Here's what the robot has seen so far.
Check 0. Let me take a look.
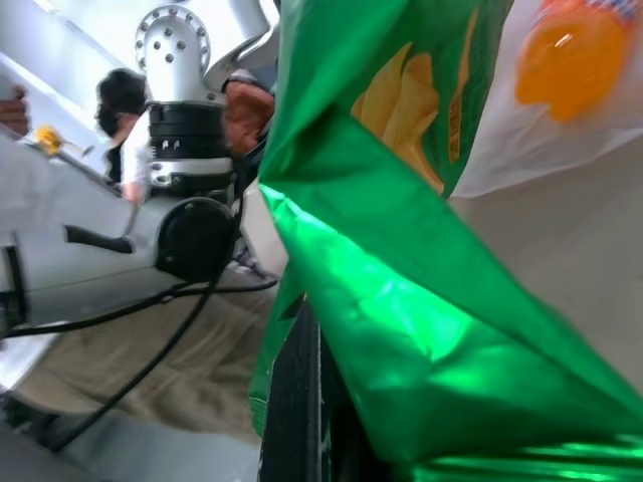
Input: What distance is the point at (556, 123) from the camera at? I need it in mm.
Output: 255
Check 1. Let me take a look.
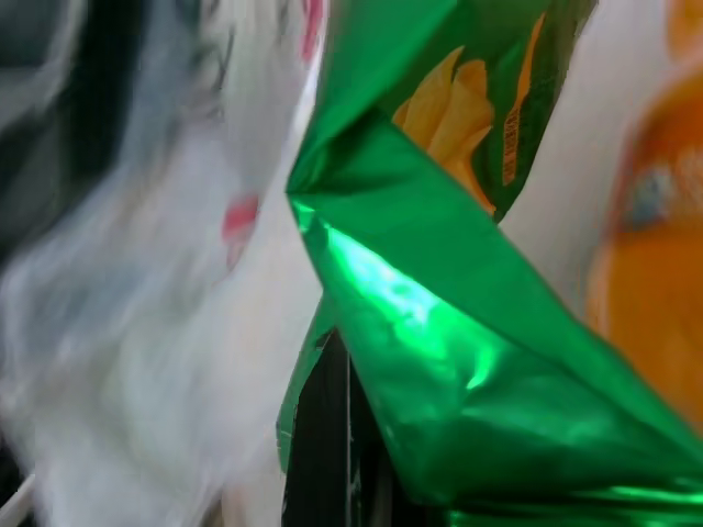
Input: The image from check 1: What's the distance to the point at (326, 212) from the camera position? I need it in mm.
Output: 62
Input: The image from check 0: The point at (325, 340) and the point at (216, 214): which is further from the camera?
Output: point at (216, 214)
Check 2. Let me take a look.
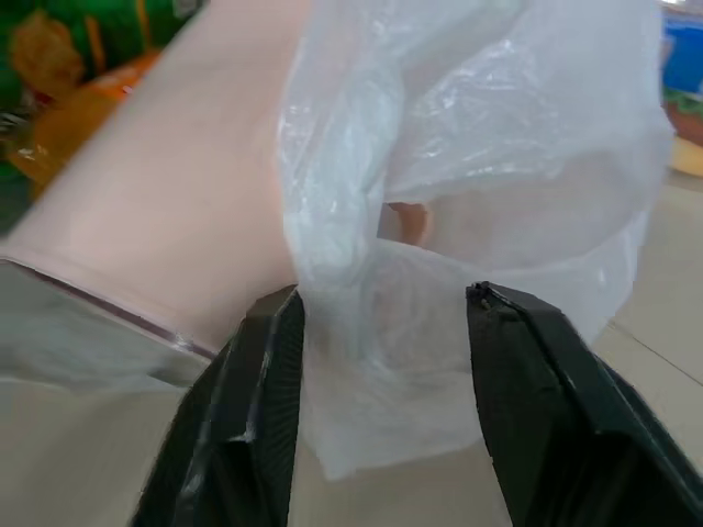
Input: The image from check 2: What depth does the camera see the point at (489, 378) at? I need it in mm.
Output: 82
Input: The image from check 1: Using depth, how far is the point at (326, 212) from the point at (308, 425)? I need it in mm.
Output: 32
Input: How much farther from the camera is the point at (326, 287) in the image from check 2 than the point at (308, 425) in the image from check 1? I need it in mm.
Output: 24
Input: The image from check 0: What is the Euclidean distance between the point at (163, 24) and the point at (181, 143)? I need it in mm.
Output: 84
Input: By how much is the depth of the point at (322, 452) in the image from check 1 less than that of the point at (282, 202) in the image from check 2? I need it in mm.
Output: 29
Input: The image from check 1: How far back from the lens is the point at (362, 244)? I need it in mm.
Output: 60
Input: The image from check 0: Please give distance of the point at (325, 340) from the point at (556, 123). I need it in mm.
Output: 262
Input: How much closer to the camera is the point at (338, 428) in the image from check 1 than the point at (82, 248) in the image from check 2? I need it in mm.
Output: 27
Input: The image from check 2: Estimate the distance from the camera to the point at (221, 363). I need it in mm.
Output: 68
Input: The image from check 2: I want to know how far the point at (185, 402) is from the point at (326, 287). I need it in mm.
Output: 35
